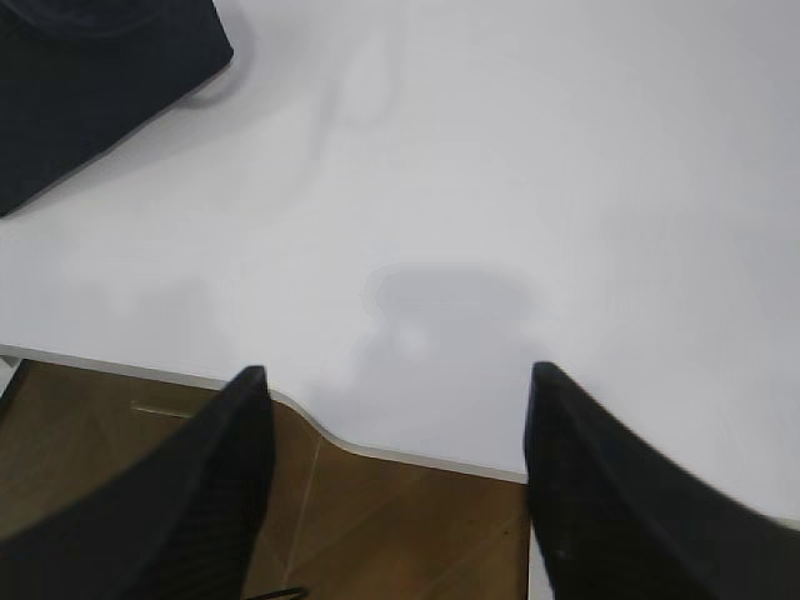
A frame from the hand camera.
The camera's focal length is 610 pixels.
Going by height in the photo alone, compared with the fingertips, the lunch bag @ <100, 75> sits higher.
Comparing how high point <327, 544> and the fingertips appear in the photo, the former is lower.
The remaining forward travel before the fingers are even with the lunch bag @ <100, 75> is 0.34 metres.
